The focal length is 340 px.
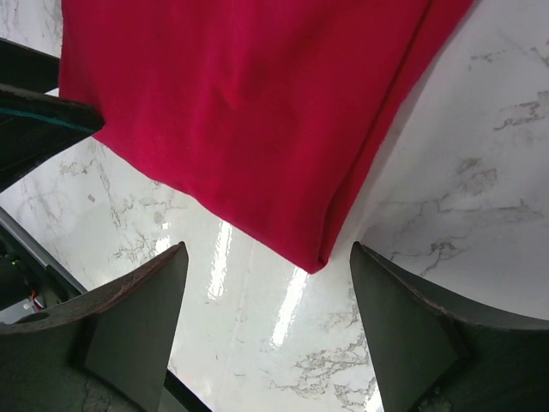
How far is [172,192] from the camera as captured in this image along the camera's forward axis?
21.6 cm

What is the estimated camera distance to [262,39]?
0.12 meters

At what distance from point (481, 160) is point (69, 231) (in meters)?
0.36

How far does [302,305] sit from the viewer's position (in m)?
0.18

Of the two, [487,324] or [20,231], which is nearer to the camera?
[487,324]

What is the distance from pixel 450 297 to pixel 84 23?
182mm

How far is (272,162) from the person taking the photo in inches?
5.47

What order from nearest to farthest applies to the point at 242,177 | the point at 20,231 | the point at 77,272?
the point at 242,177 → the point at 77,272 → the point at 20,231

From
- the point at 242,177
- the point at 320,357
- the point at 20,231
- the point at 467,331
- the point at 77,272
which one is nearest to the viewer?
the point at 467,331

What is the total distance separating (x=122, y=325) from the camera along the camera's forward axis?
0.281 feet

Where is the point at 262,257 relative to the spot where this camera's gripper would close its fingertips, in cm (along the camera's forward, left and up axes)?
(4.0, 0.4, -0.8)

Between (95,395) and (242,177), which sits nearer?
(95,395)

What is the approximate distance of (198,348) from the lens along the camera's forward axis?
269 mm

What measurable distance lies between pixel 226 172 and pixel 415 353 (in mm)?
100

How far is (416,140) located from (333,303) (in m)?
0.09

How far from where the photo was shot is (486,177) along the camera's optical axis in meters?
0.11

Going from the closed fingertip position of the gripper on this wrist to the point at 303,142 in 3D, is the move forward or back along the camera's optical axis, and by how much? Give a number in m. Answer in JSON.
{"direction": "back", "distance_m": 0.020}

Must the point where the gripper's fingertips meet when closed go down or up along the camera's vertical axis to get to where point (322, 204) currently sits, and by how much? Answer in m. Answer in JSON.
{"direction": "up", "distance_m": 0.022}

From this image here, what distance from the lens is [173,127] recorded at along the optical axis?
0.496ft

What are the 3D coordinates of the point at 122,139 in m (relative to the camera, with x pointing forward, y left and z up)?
(0.167, 0.076, 0.034)

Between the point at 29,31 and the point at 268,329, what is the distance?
0.28 m

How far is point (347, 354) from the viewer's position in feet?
0.58

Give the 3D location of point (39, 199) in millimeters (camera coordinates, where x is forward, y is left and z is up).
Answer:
(359, 252, 8)

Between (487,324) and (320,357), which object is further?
(320,357)

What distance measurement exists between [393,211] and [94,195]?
0.25 meters

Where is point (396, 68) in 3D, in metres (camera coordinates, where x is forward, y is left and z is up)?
(0.110, -0.041, 0.046)

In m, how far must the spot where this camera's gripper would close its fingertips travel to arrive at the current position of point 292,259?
0.01
